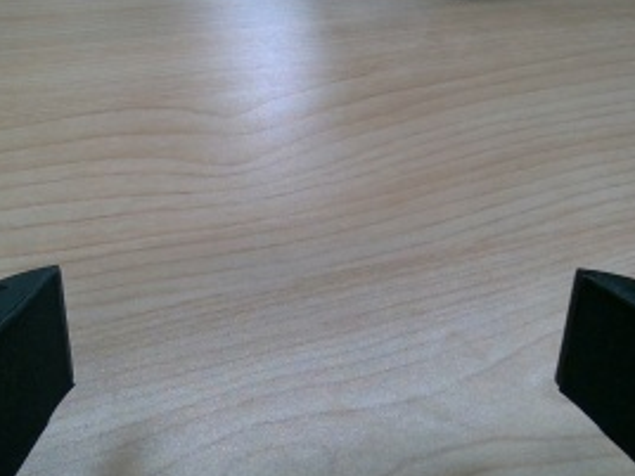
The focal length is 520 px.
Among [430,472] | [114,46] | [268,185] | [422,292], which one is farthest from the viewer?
[114,46]

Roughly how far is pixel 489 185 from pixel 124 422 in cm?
12.6

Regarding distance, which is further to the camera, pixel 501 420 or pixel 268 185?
pixel 268 185

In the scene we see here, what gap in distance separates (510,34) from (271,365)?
0.601ft

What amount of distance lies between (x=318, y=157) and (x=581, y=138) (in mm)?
92

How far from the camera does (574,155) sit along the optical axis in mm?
181

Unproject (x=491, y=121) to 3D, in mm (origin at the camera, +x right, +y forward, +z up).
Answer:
(60, 189, 41)

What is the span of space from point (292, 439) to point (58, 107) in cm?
14.1

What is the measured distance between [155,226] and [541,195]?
0.118m

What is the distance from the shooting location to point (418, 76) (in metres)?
0.203

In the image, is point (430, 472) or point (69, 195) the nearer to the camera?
point (430, 472)

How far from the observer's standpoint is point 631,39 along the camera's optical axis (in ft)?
0.764

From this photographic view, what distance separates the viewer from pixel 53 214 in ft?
0.476

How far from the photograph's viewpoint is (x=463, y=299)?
0.139m

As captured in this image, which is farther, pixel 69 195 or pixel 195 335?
pixel 69 195

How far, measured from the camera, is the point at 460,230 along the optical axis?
0.154 metres

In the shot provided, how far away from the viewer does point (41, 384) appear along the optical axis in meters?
0.076

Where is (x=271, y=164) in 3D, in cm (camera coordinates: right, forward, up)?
(-1.5, 16.6, 2.4)

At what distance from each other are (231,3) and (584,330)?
203 millimetres

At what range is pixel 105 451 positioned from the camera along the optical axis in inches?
4.13

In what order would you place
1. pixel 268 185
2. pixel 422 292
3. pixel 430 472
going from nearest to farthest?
pixel 430 472 < pixel 422 292 < pixel 268 185

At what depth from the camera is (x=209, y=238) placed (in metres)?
0.144

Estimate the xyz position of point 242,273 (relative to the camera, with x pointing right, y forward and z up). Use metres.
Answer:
(-0.020, 0.138, -0.010)
